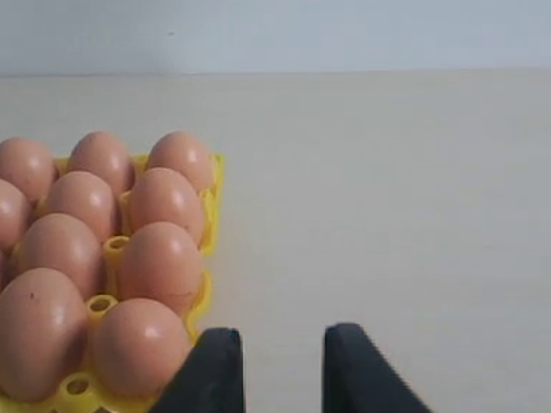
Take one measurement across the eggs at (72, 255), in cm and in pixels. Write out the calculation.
Physical size: about 4.1 cm
Edge pixels: (22, 240), (103, 264)
Apparent size = sqrt((103 - 22)^2 + (264 - 240)^2) = 84 px
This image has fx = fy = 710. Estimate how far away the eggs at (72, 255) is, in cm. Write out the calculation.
Depth = focal length * physical size / apparent size = 710 * 4.1 / 84 = 34.7 cm
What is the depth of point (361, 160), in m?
0.554
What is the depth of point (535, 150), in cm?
56.1
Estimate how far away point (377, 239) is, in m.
0.464
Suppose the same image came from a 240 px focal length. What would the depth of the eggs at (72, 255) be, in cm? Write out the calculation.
Depth = focal length * physical size / apparent size = 240 * 4.1 / 84 = 11.7 cm
